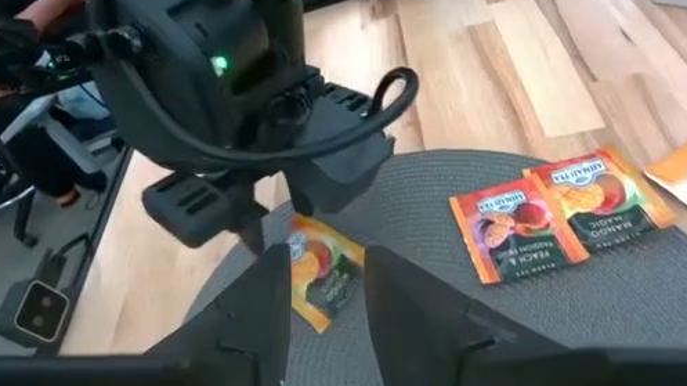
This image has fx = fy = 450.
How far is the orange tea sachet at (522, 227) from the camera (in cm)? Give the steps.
True size ≈ 6.4 cm
Edge pixels: (466, 243), (562, 217)
Size in the image = √((562 − 466)² + (243 − 217)²) = 99 px
Depth = focal length × true size ÷ size in the image = 450 × 6.4 ÷ 99 = 29.1 cm
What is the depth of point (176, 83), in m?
0.178
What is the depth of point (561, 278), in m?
0.280
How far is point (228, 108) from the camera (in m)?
0.197
